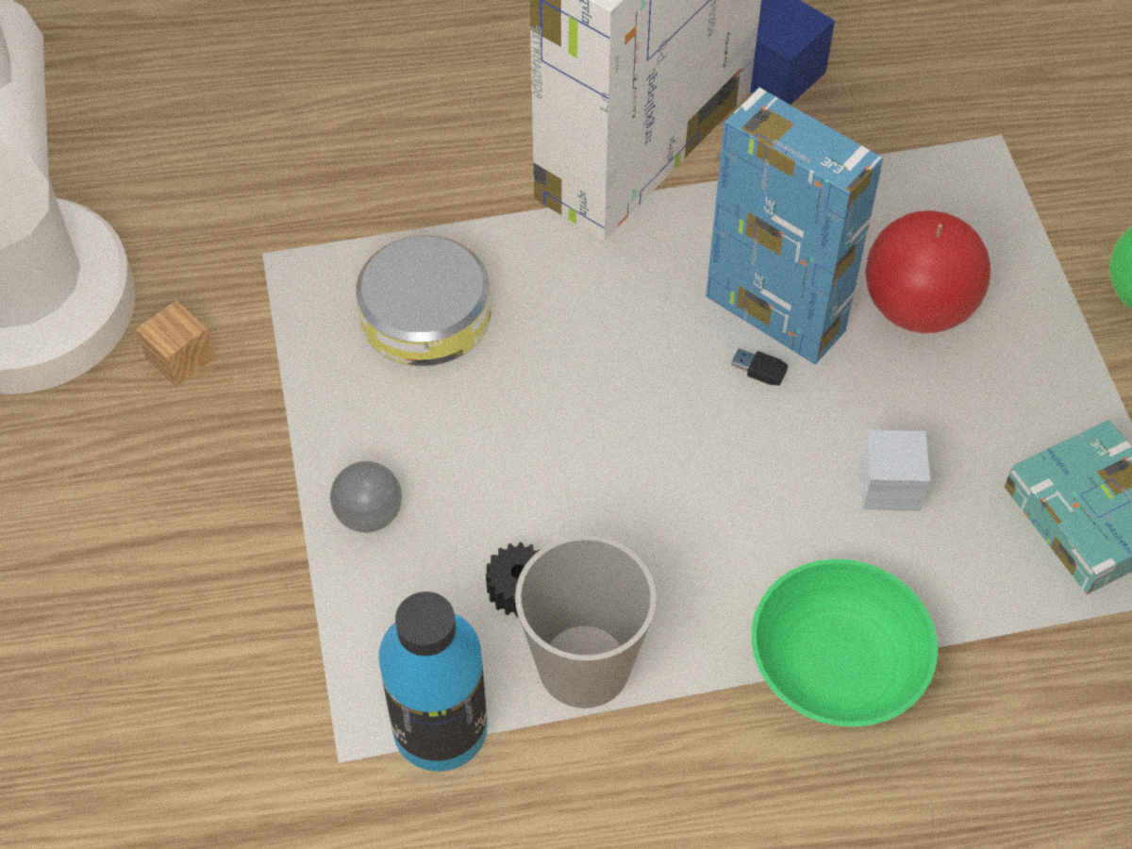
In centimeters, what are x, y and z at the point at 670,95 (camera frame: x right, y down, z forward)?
(6.7, -21.3, 118.1)

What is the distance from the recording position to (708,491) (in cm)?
111.5

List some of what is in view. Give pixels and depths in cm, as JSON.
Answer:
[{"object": "can", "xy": [424, 300], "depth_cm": 115.1}, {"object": "USB stick", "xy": [760, 366], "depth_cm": 115.5}]

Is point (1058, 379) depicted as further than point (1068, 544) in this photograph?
Yes

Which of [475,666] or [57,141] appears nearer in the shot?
[475,666]

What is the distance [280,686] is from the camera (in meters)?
1.04

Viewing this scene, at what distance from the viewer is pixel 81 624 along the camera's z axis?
106.6cm

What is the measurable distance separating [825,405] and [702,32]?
0.25m

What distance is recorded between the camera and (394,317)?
1.14m

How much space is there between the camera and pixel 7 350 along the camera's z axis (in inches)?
44.51

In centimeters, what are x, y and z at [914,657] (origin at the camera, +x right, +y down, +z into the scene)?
(19.8, 13.2, 103.6)

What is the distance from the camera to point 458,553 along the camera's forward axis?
1.09m

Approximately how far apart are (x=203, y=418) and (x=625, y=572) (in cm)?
30.7

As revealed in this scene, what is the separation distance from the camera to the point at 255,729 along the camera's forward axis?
40.56 inches

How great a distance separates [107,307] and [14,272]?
68mm

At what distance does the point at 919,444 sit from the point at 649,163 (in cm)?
27.1

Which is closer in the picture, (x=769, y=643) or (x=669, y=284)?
(x=769, y=643)

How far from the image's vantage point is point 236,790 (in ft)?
3.31
